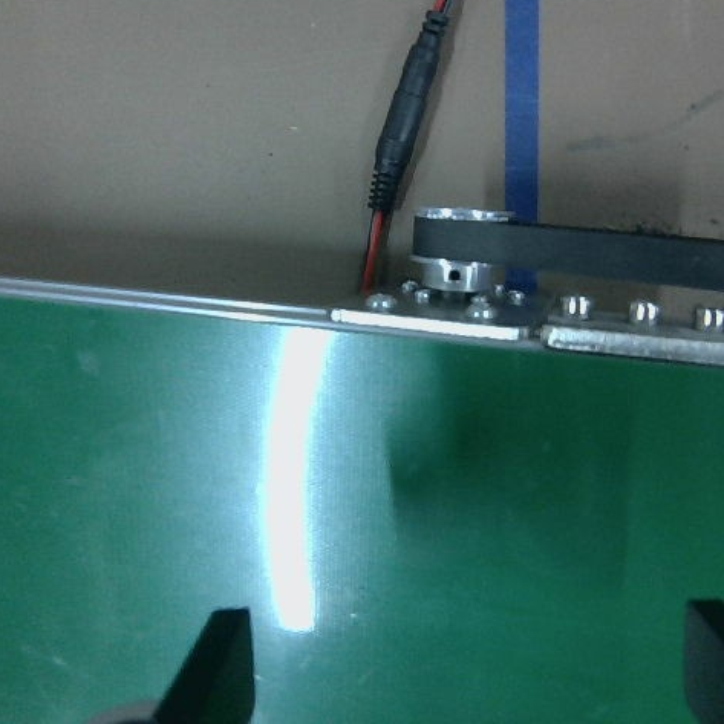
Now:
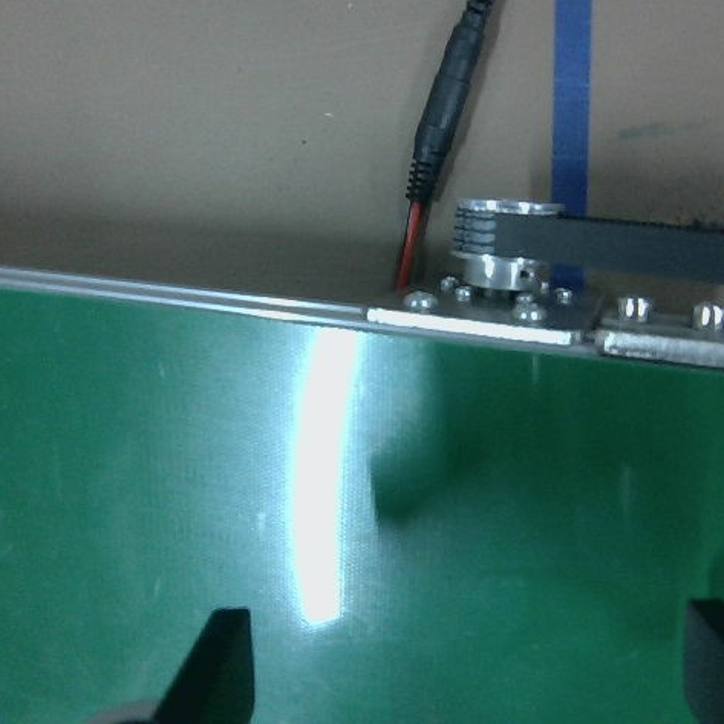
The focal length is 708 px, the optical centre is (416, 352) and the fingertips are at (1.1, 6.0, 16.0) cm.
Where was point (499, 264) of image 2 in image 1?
[455, 267]
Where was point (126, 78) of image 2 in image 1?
[97, 93]
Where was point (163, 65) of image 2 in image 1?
[132, 80]
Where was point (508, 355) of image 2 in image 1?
[464, 351]
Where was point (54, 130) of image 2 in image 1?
[26, 143]
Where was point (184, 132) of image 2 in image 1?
[154, 145]
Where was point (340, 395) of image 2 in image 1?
[310, 392]
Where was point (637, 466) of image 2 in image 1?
[592, 454]
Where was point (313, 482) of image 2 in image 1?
[286, 480]
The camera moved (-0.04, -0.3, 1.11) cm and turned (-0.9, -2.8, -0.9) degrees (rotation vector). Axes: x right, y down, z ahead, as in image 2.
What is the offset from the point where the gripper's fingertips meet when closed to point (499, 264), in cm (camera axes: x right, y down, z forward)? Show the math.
Same point in image 1: (455, 267)
Lens distortion: small
With the camera's turn undone = (455, 267) rotated by (0.9, 2.8, 0.9) degrees = (491, 256)
Disparity in x = 491 - 499 = -8 px, too small to triangulate
Depth: about 17.2 cm
Right of the camera = (x - centre x) * depth / focal length = (499 - 416) * 17.2 / 708 = 2.0 cm
Down from the camera = (y - centre y) * depth / focal length = (264 - 352) * 17.2 / 708 = -2.1 cm
Offset = (right, down, depth) - fingertips = (2.0, -2.1, 17.2) - (1.1, 6.0, 16.0) = (0.9, -8.1, 1.2) cm
If I closed now, would that point be between the fingertips? no
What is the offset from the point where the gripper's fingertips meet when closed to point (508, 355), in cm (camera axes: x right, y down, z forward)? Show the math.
Same point in image 1: (464, 351)
Lens distortion: small
With the camera's turn undone = (464, 351) rotated by (0.9, 2.8, 0.9) degrees = (499, 341)
Disparity in y = 341 - 355 = -14 px
Pixels from centre = 341 - 352 = -11 px
Depth = (focal length * move down - pixels from centre * move ahead) / disparity = (708 * (-0.3) - (-11) * 1.11) / (-14) = (-212.4 - (-12.21)) / (-14) = -200.19 / (-14) = 14.3 cm
Right of the camera = (x - centre x) * depth / focal length = (508 - 416) * 14.3 / 708 = 1.9 cm
Down from the camera = (y - centre y) * depth / focal length = (355 - 352) * 14.3 / 708 = 0.1 cm
Offset = (right, down, depth) - fingertips = (1.9, 0.1, 14.3) - (1.1, 6.0, 16.0) = (0.8, -5.9, -1.7) cm
If I closed now, would that point be between the fingertips? no
